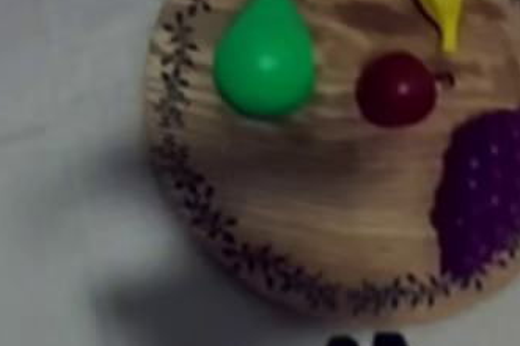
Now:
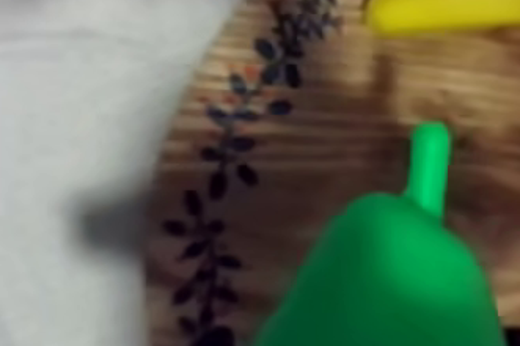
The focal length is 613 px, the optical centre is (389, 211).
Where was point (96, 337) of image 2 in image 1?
[109, 91]
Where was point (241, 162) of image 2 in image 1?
[204, 2]
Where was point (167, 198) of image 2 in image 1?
[168, 14]
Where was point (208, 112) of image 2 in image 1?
out of view
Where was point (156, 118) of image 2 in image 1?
out of view
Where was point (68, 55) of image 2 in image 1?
out of view
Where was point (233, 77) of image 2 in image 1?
out of view
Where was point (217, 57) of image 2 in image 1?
out of view
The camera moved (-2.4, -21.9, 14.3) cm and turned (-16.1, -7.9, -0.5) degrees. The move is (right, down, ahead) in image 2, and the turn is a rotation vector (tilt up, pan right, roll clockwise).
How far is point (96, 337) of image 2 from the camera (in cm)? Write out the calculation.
Match in image 1: (109, 91)
Lens distortion: too large to triangulate
Depth ≈ 19.6 cm
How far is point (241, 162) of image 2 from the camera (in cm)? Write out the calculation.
Match in image 1: (204, 2)
Lens distortion: too large to triangulate
Depth ≈ 18.5 cm
